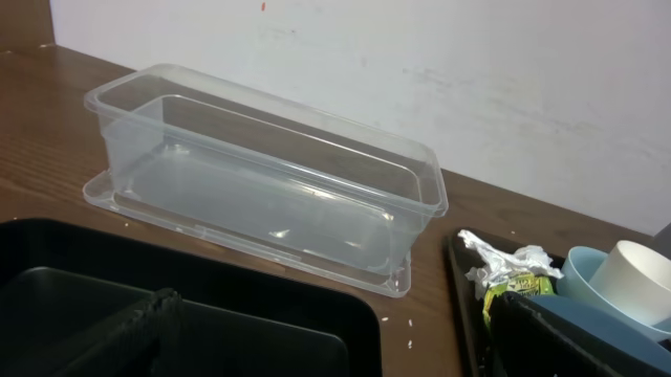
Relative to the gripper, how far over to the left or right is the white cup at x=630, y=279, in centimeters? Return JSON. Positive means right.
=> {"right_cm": 29.0}
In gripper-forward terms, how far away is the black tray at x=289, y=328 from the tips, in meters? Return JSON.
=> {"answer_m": 0.121}
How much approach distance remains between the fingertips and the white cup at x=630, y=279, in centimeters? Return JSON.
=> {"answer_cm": 19.0}
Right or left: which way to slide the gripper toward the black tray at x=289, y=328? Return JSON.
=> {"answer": "left"}
